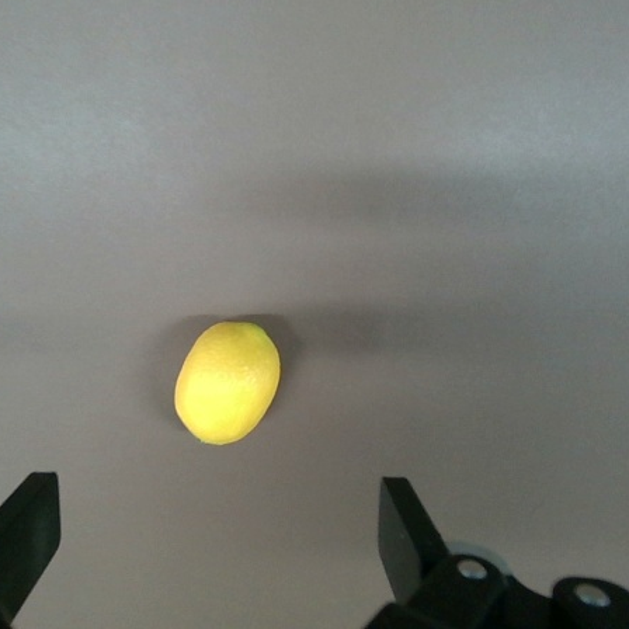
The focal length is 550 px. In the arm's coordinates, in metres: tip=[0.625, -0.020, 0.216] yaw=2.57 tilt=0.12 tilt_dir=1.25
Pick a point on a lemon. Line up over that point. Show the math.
Lemon: pixel (226, 386)
Spot straight below the gripper: (229, 343)
Offset right in the picture ≈ -0.002 m
Offset up in the picture ≈ -0.024 m
Picture right, in the arm's axes = (cos(yaw), sin(yaw)) = (cos(2.57), sin(2.57)) = (-0.841, 0.541)
Picture up, in the arm's axes = (-sin(yaw), cos(yaw)) = (-0.541, -0.841)
Move = offset right × picture right + offset up × picture up = -0.002 × (-0.841, 0.541) + (-0.024) × (-0.541, -0.841) = (0.015, 0.019) m
Target = tip + move = (0.625, -0.020) + (0.015, 0.019) = (0.640, -0.001) m
Distance to move = √(0.015² + 0.019²) = 0.024 m
Lined up before moving (within 0.02 m)? 0.024 ≥ 0.02, so no
